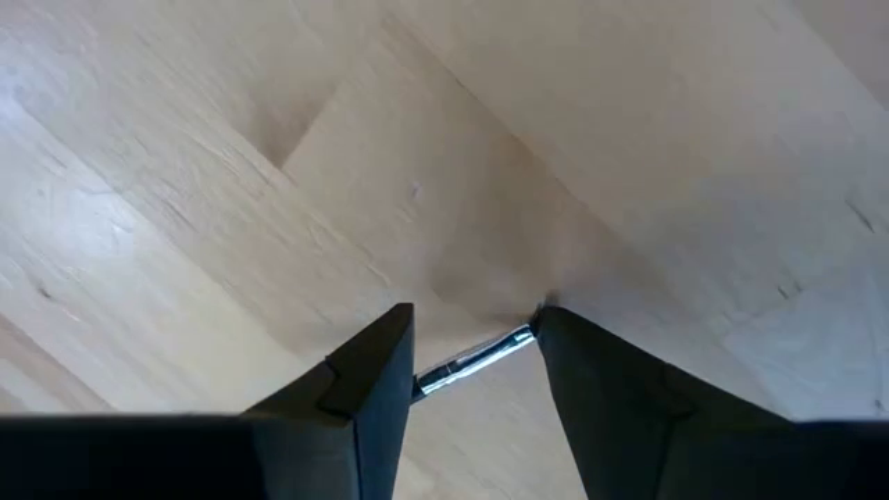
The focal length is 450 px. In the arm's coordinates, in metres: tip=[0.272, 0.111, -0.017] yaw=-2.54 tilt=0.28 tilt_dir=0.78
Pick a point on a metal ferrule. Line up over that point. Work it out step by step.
Metal ferrule: pixel (472, 357)
Where the gripper would land: (486, 322)
Gap right in the picture ~ -0.002 m
Gap up in the picture ~ -0.008 m
Picture right, in the arm's axes = (cos(yaw), sin(yaw)) = (cos(-2.54), sin(-2.54)) = (-0.824, -0.566)
Picture up, in the arm's axes = (-sin(yaw), cos(yaw)) = (0.566, -0.824)
Move = gap right * picture right + gap up * picture up = -0.002 * (-0.824, -0.566) + (-0.008) * (0.566, -0.824) = (-0.003, 0.008) m
Goal = tip + move = (0.272, 0.111) + (-0.003, 0.008) = (0.269, 0.119) m
Distance to move = sqrt((-0.003)**2 + 0.008**2) = 0.009 m
Lined up to begin with (within 0.02 m)? 0.009 < 0.02, so yes
